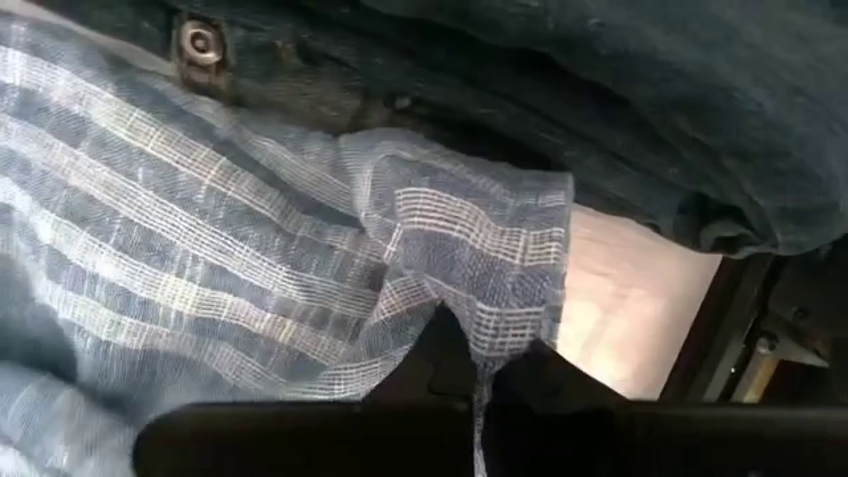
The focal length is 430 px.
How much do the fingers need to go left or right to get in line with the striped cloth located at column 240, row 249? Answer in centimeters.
For the striped cloth located at column 240, row 249: 6.1 cm to the left.
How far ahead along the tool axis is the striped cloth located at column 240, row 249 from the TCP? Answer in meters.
The striped cloth located at column 240, row 249 is 0.013 m ahead.
